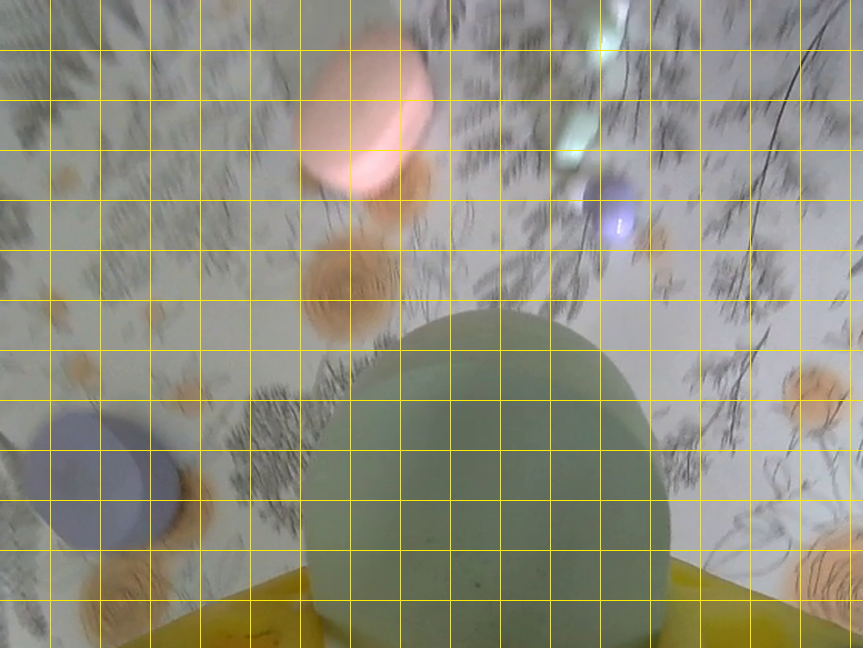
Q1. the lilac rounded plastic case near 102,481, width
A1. Approximately 2.4 inches.

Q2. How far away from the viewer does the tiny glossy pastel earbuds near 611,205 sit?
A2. Approximately 7.6 inches.

